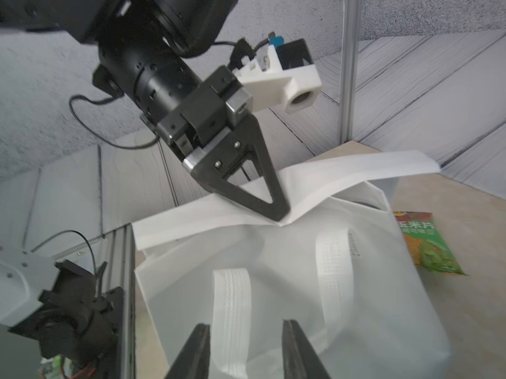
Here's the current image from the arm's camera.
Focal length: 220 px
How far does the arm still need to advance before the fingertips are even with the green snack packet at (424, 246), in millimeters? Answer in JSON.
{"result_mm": 199}
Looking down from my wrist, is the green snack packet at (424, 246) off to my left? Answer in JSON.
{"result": false}
